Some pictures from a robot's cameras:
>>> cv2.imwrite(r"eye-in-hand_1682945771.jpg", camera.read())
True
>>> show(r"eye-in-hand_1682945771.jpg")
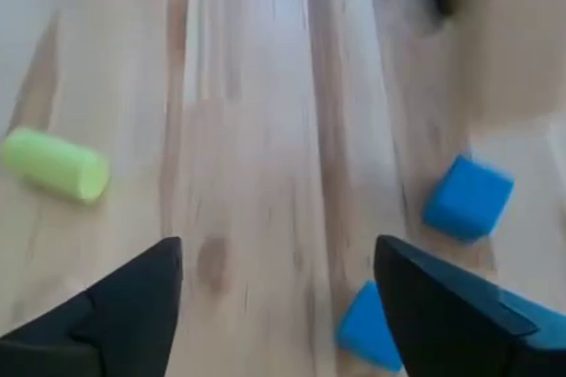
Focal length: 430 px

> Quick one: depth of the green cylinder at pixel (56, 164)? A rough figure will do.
about 25 cm
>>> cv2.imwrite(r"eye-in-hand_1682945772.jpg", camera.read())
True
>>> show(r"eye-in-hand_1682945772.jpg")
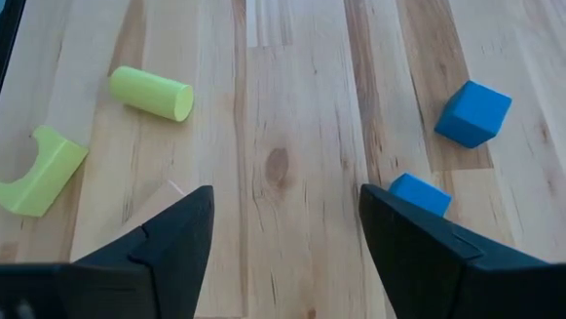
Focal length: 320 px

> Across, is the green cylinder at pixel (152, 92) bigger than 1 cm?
yes
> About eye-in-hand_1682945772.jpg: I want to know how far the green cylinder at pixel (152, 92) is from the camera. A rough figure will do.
about 24 cm
